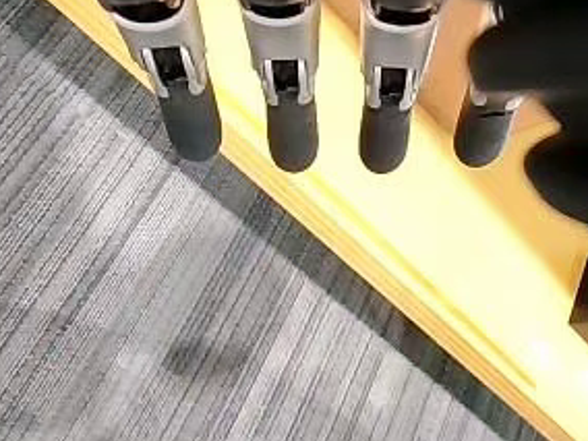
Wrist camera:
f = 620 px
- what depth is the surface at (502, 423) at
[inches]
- about 34.8 in
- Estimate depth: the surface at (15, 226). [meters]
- about 0.575 m
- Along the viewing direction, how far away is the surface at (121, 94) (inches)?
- about 25.3 in
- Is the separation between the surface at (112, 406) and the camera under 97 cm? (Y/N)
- Y
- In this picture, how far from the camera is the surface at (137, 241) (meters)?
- about 0.626 m
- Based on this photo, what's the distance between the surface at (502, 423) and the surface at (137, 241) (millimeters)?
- about 601 mm
